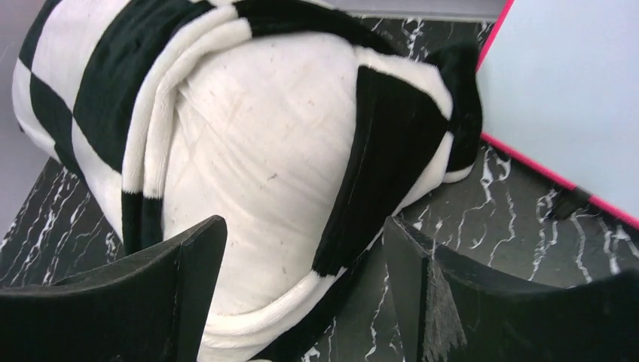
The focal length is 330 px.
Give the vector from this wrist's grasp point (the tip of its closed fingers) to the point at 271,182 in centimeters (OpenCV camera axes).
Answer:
(-2.7, -1.9, 8.7)

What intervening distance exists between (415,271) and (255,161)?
15.7 cm

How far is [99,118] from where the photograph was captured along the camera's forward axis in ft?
0.94

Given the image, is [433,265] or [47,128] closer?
[433,265]

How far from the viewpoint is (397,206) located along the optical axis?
286mm

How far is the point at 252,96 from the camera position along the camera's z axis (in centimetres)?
23.2

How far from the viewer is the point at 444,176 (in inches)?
12.90

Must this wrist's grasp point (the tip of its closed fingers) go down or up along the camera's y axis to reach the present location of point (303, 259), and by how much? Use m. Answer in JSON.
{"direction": "down", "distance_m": 0.042}

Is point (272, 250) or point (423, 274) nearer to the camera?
point (423, 274)

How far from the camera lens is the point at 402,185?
0.28m

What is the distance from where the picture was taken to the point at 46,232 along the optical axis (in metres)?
0.55

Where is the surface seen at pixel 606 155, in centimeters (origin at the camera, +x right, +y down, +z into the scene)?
(23.2, -2.3, 26.1)

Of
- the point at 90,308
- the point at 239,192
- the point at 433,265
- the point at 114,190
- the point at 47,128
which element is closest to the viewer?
the point at 90,308

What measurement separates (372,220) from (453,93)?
0.14m

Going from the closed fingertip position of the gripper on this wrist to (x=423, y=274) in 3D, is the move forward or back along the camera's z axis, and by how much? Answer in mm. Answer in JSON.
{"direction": "back", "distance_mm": 54}

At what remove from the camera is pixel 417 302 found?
0.330 feet

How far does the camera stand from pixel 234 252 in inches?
9.69

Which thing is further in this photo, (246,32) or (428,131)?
(428,131)

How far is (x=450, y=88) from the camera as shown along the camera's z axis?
303 mm

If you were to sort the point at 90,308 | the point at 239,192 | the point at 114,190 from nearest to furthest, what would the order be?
the point at 90,308, the point at 239,192, the point at 114,190

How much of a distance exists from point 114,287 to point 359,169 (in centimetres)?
19.5

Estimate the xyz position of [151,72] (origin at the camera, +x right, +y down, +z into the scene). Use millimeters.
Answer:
(-120, -80, 232)

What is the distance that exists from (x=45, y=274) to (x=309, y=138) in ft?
1.76

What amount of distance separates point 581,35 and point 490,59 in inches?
2.69

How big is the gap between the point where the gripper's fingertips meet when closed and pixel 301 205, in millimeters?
98

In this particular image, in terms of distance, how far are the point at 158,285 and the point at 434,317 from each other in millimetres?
74

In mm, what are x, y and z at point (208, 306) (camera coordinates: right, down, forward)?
(-44, 48, 127)
